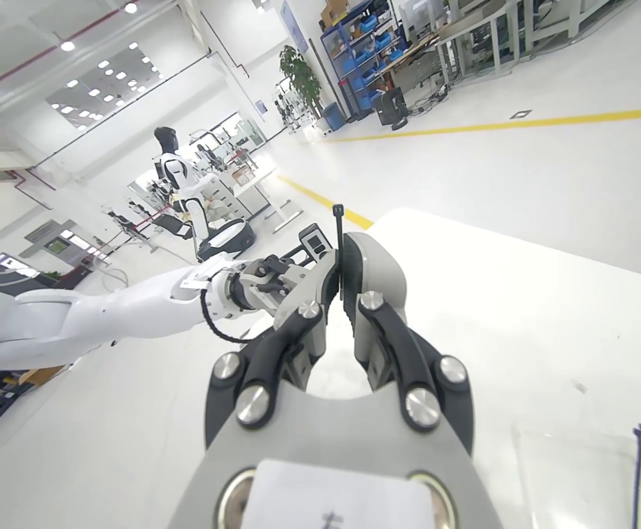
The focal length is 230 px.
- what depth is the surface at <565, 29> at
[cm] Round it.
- 236 centimetres
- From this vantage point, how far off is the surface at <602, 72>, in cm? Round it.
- 180 centimetres
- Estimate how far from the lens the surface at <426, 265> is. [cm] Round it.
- 49 centimetres
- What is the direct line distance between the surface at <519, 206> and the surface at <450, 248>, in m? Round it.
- 1.20 metres
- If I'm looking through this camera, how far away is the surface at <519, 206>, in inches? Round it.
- 52 inches
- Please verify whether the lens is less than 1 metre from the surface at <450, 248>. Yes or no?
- yes
